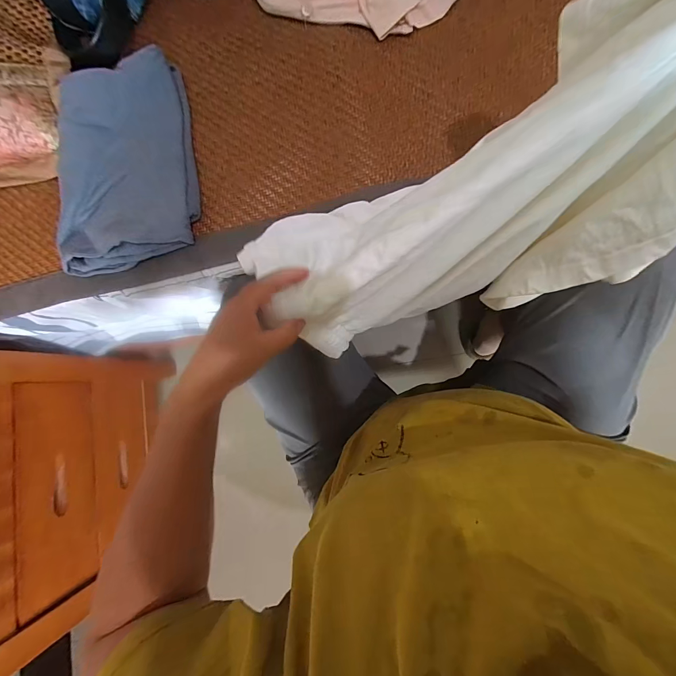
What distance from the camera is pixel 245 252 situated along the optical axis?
15.96 inches

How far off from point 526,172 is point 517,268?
146 mm

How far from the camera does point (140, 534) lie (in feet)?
0.87

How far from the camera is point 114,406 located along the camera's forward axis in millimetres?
726

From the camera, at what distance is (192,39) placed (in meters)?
0.47

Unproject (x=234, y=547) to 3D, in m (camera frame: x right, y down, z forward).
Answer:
(-0.271, 0.550, 0.885)

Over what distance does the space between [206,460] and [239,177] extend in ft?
1.15

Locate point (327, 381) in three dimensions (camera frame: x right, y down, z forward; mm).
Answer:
(-15, 62, 479)

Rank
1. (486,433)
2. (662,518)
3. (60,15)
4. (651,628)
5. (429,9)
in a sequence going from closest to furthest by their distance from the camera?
(651,628), (662,518), (486,433), (429,9), (60,15)

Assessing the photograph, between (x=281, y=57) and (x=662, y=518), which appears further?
(x=281, y=57)

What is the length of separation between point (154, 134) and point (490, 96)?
0.42 metres

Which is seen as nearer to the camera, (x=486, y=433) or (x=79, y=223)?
(x=486, y=433)

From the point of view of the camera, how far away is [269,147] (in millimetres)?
441

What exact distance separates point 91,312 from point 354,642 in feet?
1.85

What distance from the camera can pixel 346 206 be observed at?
1.310 feet

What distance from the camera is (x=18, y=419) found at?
0.56 meters

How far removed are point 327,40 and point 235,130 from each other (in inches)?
6.47

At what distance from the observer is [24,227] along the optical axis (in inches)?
18.55

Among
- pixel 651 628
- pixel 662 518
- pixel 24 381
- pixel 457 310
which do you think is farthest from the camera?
pixel 457 310

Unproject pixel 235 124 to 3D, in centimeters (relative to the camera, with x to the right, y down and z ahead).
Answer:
(-13.6, -28.5, 45.1)

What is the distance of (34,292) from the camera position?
47.4 cm

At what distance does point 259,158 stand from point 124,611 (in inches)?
19.00
